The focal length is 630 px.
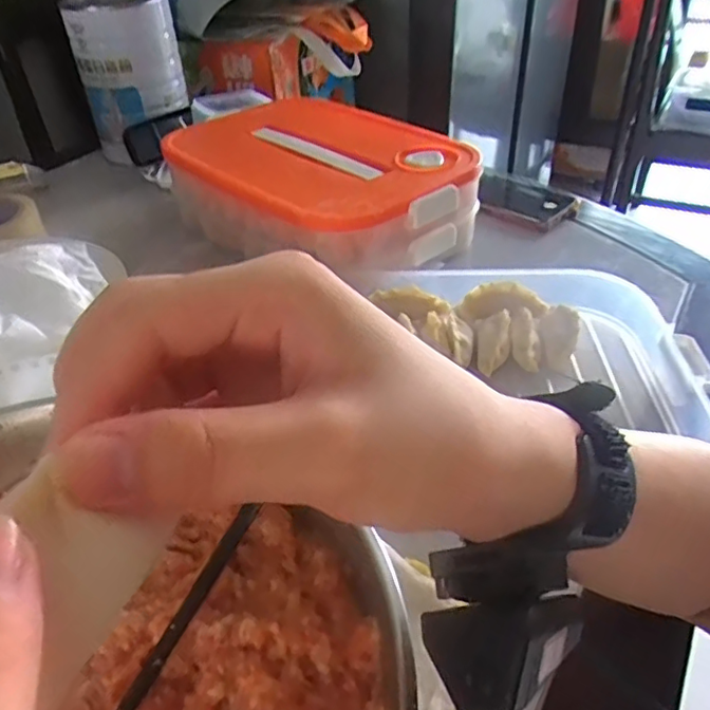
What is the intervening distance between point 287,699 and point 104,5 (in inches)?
29.60

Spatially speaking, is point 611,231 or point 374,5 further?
point 374,5

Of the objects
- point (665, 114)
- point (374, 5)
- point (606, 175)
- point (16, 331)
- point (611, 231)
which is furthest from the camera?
point (606, 175)

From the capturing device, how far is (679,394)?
0.42 m

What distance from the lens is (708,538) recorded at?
25.1 centimetres

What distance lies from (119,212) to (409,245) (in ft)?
1.40

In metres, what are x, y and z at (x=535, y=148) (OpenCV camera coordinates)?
(0.599, -0.687, 2.091)

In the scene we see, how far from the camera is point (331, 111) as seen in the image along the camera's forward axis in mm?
690

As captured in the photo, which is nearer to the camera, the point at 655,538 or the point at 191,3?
the point at 655,538

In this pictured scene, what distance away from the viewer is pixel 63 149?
3.476 ft

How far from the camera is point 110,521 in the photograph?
124mm

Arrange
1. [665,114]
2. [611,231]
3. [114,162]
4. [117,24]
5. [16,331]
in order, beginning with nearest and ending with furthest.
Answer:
[16,331]
[611,231]
[117,24]
[114,162]
[665,114]

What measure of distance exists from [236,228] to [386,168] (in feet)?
0.49

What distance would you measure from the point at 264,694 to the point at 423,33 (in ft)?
3.51

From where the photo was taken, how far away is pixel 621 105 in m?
1.72

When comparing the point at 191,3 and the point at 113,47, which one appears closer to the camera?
the point at 113,47

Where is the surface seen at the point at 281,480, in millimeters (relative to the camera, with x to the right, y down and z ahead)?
(-15, 26, 129)

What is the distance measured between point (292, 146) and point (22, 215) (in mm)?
288

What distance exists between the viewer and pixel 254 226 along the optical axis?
0.56 metres

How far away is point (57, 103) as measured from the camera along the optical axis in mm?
1023

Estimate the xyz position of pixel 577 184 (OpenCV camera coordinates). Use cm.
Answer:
(85.0, -65.2, 240.1)

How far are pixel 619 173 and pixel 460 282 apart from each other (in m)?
1.94

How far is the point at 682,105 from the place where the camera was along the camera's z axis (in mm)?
1782
